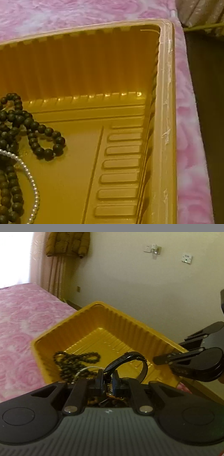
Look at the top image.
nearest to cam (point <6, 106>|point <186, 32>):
point <6, 106>
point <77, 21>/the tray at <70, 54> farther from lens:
point <77, 21>
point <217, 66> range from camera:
175.8 cm
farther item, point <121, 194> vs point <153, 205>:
point <121, 194>
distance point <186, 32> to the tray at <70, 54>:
184.3 cm
